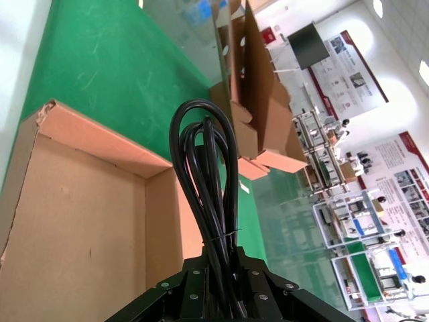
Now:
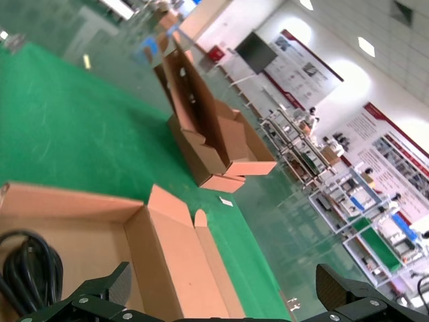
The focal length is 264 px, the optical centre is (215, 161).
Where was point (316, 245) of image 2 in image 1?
[305, 252]
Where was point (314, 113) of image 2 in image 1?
[346, 125]
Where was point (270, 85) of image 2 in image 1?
[311, 84]
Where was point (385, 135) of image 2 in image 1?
[410, 170]
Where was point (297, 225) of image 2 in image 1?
[292, 228]
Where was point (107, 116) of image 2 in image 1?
[155, 64]
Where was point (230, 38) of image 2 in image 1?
[286, 24]
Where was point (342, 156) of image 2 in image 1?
[360, 177]
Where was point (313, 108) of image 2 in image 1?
[347, 120]
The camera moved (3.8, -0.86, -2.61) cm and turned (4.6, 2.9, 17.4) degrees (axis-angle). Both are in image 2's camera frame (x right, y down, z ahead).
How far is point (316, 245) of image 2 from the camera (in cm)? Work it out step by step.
Same point in image 1: (305, 252)
Lens distortion: small
Without the rotation = (305, 252) rotated by (-4.6, -2.9, -17.4) degrees = (319, 244)
Parallax in x = 319 - 316 = 3 px, too small to triangulate
Estimated depth ≈ 366.6 cm
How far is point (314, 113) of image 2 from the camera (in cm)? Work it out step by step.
Same point in image 1: (346, 125)
Lens distortion: small
Without the rotation = (346, 125) rotated by (-4.6, -2.9, -17.4) degrees = (315, 113)
Parallax in x = 315 - 314 = 1 px, too small to triangulate
Estimated depth ≈ 584.4 cm
